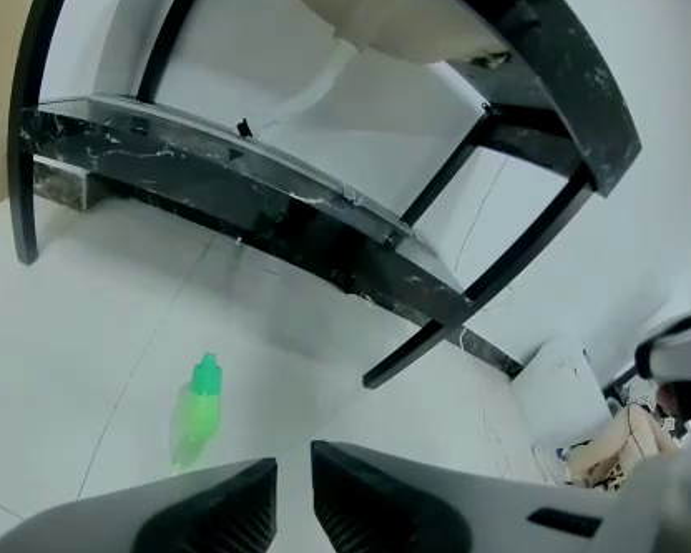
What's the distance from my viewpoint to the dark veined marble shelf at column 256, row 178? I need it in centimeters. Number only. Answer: 33.1
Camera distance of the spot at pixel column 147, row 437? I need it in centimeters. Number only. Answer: 25.5
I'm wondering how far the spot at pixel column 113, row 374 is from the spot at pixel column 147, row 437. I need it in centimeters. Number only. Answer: 13.0
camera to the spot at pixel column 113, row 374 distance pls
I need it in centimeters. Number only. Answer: 28.9
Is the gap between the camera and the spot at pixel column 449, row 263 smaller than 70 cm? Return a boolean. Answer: False
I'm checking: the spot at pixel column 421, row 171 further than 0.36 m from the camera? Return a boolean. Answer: True
